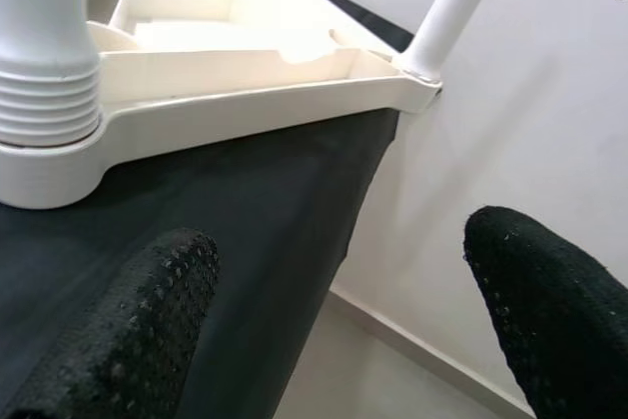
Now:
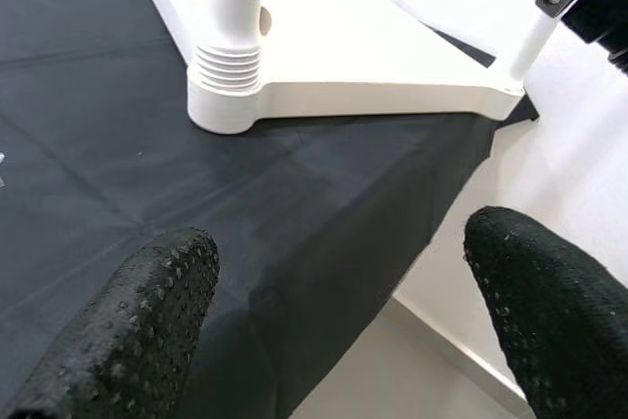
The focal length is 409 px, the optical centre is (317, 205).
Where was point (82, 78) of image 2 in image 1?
out of view
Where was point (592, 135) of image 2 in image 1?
[496, 112]
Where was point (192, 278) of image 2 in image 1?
on the gripper
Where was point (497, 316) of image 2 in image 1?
on the gripper
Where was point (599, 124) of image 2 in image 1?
[502, 102]
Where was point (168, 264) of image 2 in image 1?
on the gripper
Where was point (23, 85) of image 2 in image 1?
out of view
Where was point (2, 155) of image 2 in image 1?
out of view
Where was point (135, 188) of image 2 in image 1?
out of view
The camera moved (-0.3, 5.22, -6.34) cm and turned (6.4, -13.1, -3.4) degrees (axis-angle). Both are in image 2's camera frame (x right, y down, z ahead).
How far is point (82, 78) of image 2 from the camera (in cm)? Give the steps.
In image 1: out of view, so can't triangulate
Depth ≈ 28.3 cm
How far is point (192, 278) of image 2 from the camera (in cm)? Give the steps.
In image 1: it moves with the camera, so can't triangulate
Depth ≈ 8.4 cm
